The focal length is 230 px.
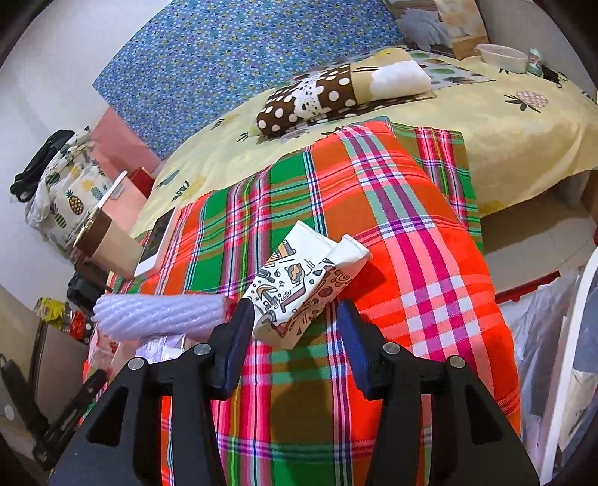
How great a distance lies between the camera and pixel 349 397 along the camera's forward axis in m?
0.111

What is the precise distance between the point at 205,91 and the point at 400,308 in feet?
4.388

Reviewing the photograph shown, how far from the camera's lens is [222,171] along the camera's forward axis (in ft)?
2.030

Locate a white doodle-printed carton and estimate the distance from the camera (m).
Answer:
(299,288), 0.122 m

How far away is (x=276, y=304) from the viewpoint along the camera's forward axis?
129 mm

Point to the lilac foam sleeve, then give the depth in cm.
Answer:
(161, 314), 13.3 cm

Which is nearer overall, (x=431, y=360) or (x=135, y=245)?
(x=431, y=360)

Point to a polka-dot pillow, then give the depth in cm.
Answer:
[318,101], 47.9 cm

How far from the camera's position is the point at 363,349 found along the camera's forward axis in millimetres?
76

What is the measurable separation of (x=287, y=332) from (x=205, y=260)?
16.2 centimetres

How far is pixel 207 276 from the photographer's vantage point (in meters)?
0.233

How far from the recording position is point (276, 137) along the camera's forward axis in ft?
1.947

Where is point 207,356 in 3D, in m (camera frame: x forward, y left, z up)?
(0.070, 0.030, -0.038)

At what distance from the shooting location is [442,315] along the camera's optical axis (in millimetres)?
108

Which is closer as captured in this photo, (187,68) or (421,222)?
(421,222)

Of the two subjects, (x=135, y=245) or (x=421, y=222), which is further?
(x=135, y=245)

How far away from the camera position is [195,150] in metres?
0.942

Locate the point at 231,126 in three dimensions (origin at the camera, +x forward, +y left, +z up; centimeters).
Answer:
(89.2, 26.8, 53.8)

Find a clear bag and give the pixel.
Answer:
[553, 359]

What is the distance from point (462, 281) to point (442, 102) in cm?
49.2

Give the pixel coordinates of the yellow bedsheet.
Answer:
[523, 123]

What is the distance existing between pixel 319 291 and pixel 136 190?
1.284 m
